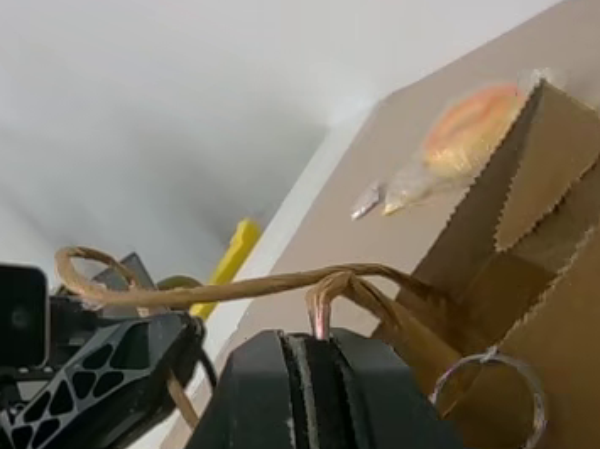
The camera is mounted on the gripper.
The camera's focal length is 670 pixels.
| depth reading for the surface at (335, 86) | 0.930 m |
| depth reading for the surface at (176, 357) | 0.173 m |
| depth reading for the surface at (293, 193) | 0.910 m |
| depth reading for the surface at (382, 127) | 0.808 m |
| depth reading for the surface at (31, 389) | 0.206 m |
